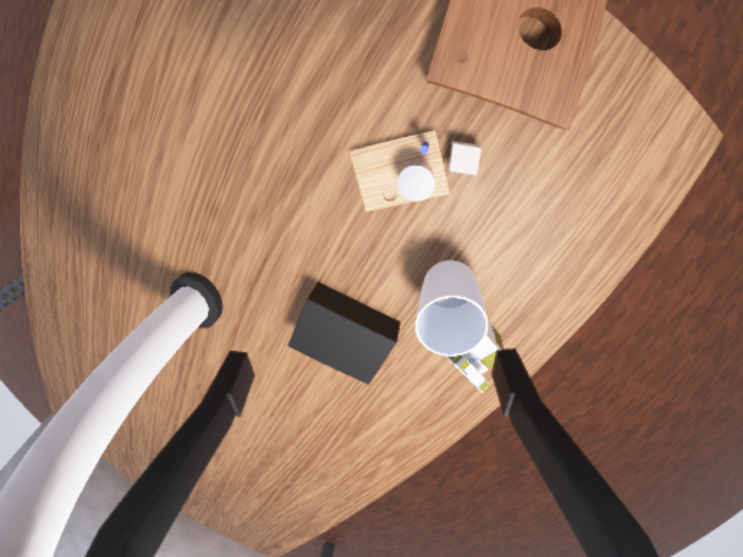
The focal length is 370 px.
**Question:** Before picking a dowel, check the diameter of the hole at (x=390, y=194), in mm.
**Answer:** 16

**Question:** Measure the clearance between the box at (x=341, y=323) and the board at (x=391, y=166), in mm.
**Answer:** 117

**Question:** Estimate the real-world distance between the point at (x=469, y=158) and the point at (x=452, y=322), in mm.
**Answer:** 193

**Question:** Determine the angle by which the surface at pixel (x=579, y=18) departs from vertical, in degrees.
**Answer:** 90

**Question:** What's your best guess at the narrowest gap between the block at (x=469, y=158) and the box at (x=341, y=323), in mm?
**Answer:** 205

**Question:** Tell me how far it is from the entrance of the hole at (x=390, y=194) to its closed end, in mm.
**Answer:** 6

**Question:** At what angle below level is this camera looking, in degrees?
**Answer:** 61

